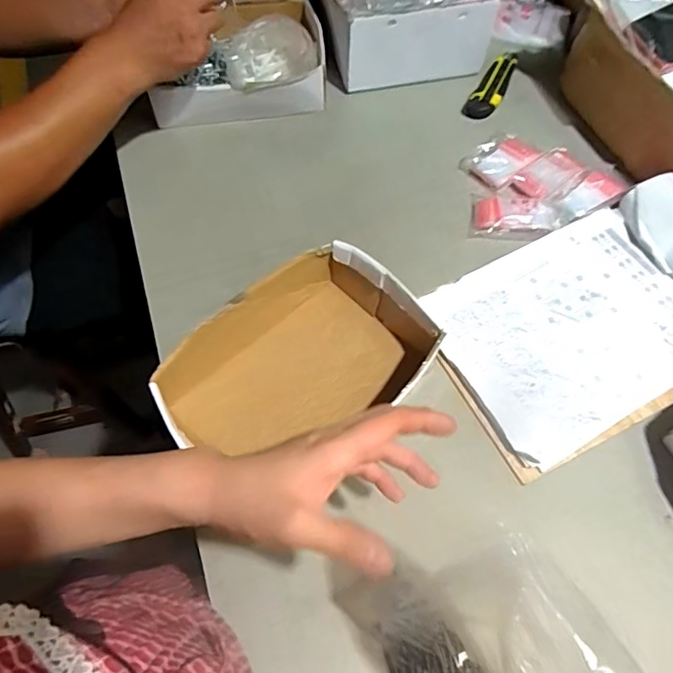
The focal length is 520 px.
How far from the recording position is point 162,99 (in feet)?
2.064

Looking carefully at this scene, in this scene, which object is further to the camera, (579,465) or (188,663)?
(579,465)

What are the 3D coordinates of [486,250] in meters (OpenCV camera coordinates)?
(0.170, -0.096, 0.596)

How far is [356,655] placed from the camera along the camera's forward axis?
0.414 meters

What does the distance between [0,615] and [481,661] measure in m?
0.328

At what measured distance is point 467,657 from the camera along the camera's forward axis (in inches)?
16.07

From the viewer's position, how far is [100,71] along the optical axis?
504mm

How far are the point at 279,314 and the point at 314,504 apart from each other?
0.830 ft

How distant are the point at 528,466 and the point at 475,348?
0.411 ft

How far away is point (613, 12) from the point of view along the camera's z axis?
59.4cm

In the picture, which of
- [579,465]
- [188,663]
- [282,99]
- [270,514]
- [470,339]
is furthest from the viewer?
[282,99]

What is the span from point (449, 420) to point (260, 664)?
0.821ft

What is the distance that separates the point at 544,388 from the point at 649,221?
24.0 centimetres

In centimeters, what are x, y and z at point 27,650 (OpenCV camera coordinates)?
(-14.2, 14.5, 23.7)

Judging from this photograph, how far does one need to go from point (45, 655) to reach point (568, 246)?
58.5 cm

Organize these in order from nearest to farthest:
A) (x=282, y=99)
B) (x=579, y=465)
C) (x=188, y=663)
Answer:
(x=188, y=663) < (x=579, y=465) < (x=282, y=99)

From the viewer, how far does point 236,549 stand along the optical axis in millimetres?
451

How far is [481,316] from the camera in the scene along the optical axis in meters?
0.554

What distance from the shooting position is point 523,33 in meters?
0.739

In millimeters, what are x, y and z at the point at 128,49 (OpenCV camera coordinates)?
(-201, -277, 512)

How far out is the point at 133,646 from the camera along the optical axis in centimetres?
33.3

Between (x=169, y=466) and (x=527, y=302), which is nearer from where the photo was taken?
(x=169, y=466)

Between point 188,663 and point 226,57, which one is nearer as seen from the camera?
point 188,663
